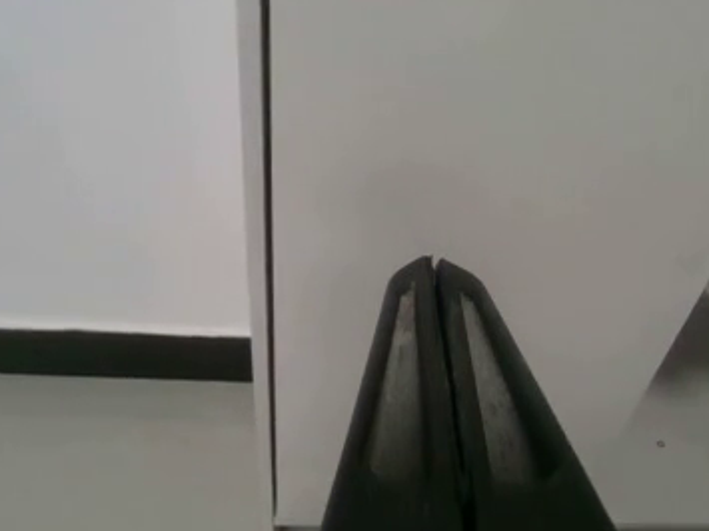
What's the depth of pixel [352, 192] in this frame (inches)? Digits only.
11.9
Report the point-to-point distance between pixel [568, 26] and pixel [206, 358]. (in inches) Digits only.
24.8
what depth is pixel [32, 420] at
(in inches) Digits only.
29.9
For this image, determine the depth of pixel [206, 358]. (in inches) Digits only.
31.2
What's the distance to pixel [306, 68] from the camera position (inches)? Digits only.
10.3
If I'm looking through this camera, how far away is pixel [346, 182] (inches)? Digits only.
11.7
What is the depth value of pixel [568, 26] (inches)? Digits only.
10.2
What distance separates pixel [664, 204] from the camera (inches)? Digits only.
12.5
